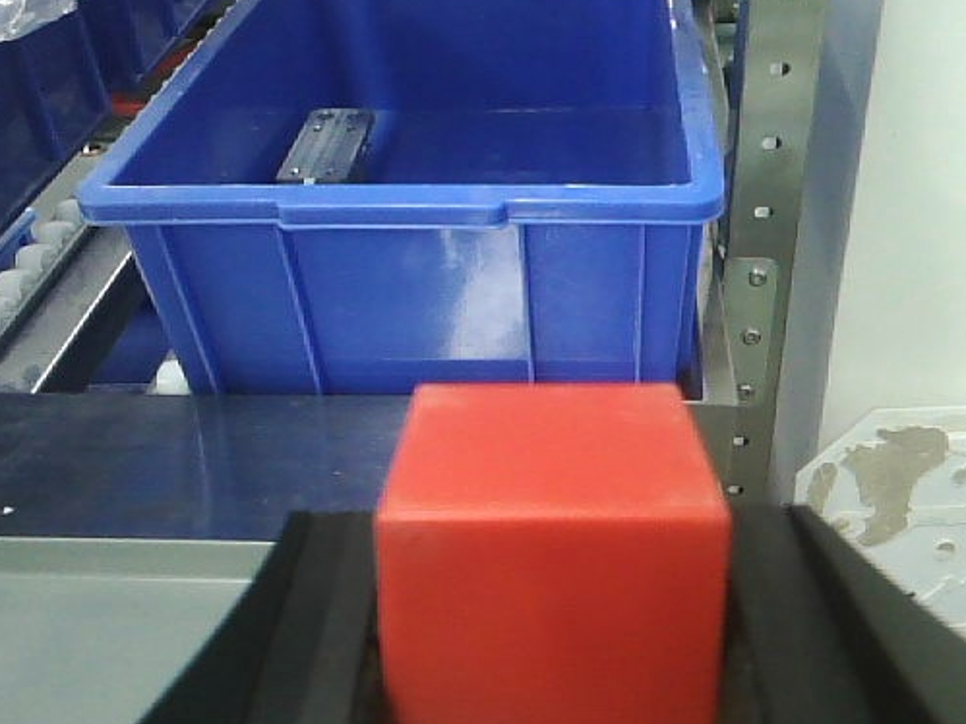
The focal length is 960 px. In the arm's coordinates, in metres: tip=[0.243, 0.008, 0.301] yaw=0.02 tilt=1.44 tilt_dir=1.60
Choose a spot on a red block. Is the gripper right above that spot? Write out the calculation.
Red block: pixel (550, 589)
Going straight down, the gripper lands at: (545, 555)
Error right in the picture ~ 0.001 m
Error up in the picture ~ -0.025 m
Picture right, in the arm's axes = (cos(yaw), sin(yaw)) = (cos(0.02), sin(0.02)) = (1.000, 0.020)
Picture up, in the arm's axes = (-sin(yaw), cos(yaw)) = (-0.020, 1.000)
Move = error right * picture right + error up * picture up = 0.001 * (1.000, 0.020) + (-0.025) * (-0.020, 1.000) = (0.002, -0.025) m
New position = tip + move = (0.243, 0.008) + (0.002, -0.025) = (0.245, -0.017) m
Distance to move = sqrt(0.002**2 + (-0.025)**2) = 0.025 m
Lined up (within 0.02 m)? 0.025 >= 0.02, so no
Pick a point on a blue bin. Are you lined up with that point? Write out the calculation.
Blue bin: pixel (432, 252)
Going straight down, the gripper lands at: (545, 555)
Error right in the picture ~ -0.063 m
Error up in the picture ~ 0.376 m
Picture right, in the arm's axes = (cos(yaw), sin(yaw)) = (cos(0.02), sin(0.02)) = (1.000, 0.020)
Picture up, in the arm's axes = (-sin(yaw), cos(yaw)) = (-0.020, 1.000)
Move = error right * picture right + error up * picture up = -0.063 * (1.000, 0.020) + 0.376 * (-0.020, 1.000) = (-0.071, 0.375) m
New position = tip + move = (0.243, 0.008) + (-0.071, 0.375) = (0.172, 0.383) m
Distance to move = sqrt((-0.071)**2 + 0.375**2) = 0.382 m
Lined up (within 0.02 m)? 0.382 >= 0.02, so no
